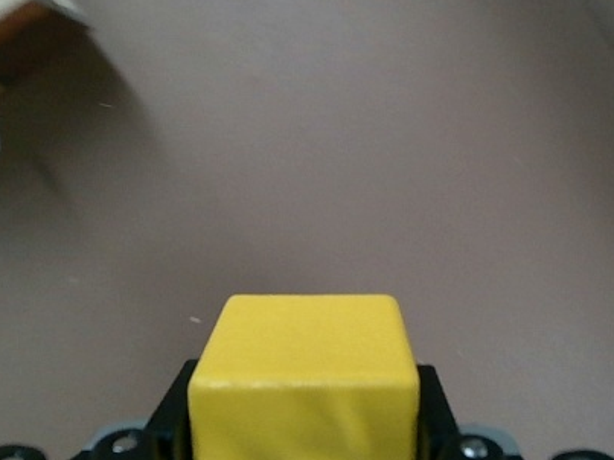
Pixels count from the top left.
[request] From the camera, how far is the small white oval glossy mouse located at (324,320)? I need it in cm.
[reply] Not in this picture.
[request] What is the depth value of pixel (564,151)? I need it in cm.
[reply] 48.8 cm.
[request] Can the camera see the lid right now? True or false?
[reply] False.
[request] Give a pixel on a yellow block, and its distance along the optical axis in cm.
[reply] (305,415), 13.5 cm
